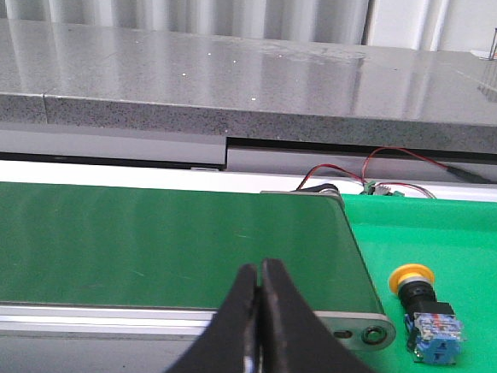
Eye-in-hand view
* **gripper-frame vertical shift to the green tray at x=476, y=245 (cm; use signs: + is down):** +14.9
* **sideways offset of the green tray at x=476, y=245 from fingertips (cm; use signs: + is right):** +23.0
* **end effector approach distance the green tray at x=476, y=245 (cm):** 29.2
